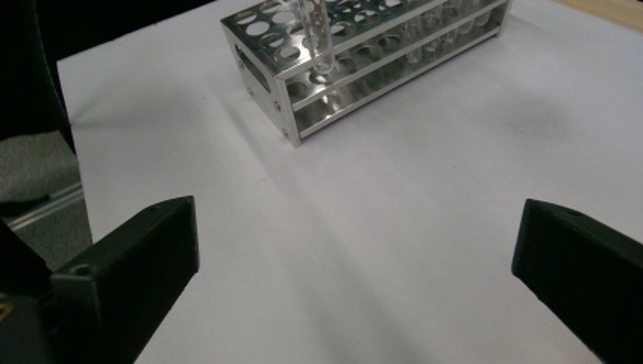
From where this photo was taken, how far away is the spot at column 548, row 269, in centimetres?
8.1 cm.
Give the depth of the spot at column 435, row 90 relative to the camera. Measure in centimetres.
29.7 cm.
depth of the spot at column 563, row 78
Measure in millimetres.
285 mm.
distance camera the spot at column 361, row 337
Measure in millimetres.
186 mm.
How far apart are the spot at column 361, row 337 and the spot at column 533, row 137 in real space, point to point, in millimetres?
197 mm.
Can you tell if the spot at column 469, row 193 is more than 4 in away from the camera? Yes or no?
Yes.
